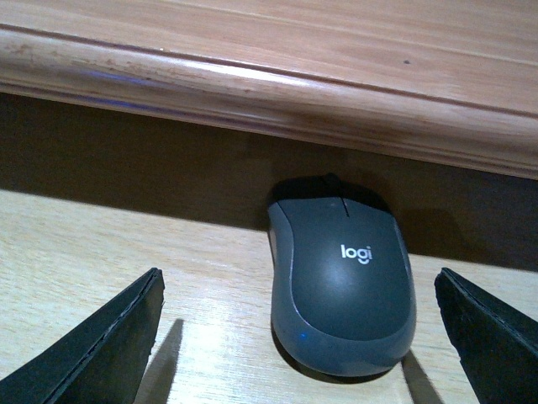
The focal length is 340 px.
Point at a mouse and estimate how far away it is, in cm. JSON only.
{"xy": [340, 282], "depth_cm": 11.8}
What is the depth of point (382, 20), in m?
0.153
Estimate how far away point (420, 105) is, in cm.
11.1
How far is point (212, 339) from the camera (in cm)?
12.8
